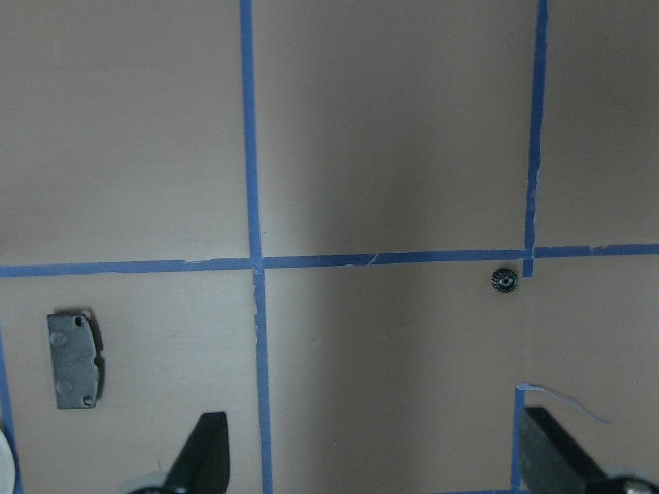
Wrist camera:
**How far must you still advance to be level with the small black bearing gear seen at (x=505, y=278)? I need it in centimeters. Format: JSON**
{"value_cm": 26.8}

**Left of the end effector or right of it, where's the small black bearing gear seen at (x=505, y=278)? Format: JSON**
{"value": "right"}

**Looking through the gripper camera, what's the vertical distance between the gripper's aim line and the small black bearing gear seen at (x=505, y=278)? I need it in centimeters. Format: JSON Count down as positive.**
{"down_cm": -0.1}

